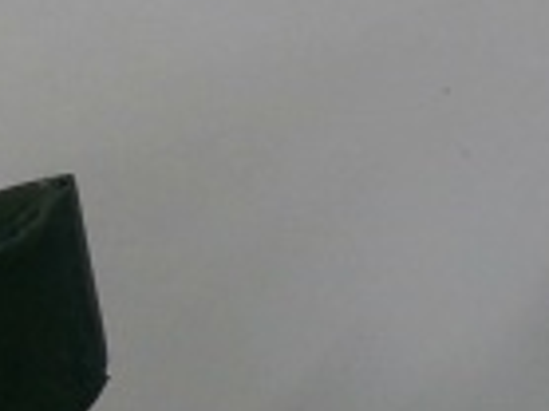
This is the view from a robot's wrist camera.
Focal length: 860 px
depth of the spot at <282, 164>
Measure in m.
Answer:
The depth is 0.166 m.
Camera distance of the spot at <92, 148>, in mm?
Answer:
About 169 mm from the camera.
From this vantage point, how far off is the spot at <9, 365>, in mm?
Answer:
Looks like 82 mm.
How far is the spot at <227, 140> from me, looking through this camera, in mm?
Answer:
I'd say 170 mm.
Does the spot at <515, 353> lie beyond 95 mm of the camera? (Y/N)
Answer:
Y.
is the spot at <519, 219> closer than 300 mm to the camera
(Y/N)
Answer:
Y.
